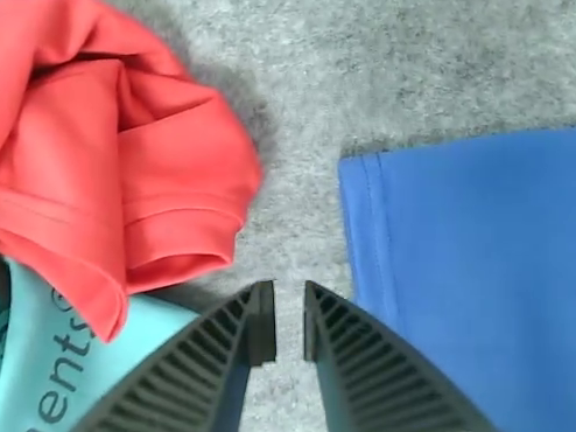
Please report the distance between the lens and the spot at pixel (443,280). Use metres.

About 0.24 metres.

Please report the distance between the lens and the spot at pixel (39,424). Use metres.

About 0.20 metres.

Please report the distance between the lens and the spot at pixel (105,133). Use metres.

About 0.20 metres.

Please report the distance between the lens and the spot at pixel (135,116). Use metres.

About 0.22 metres.

